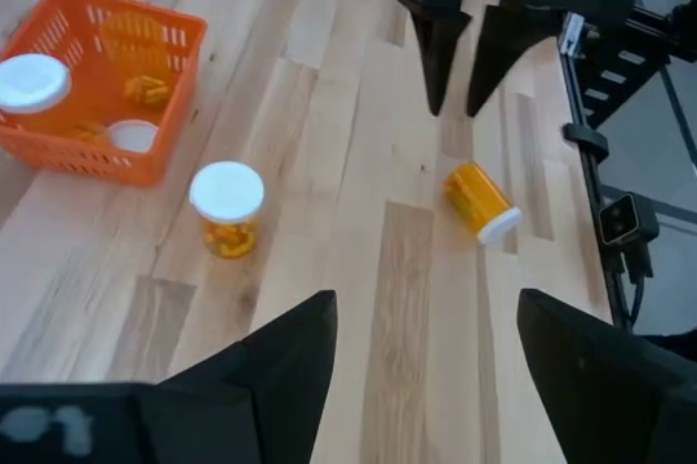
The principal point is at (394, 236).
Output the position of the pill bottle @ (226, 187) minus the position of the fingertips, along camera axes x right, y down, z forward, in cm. (-11.9, -5.0, 16.0)
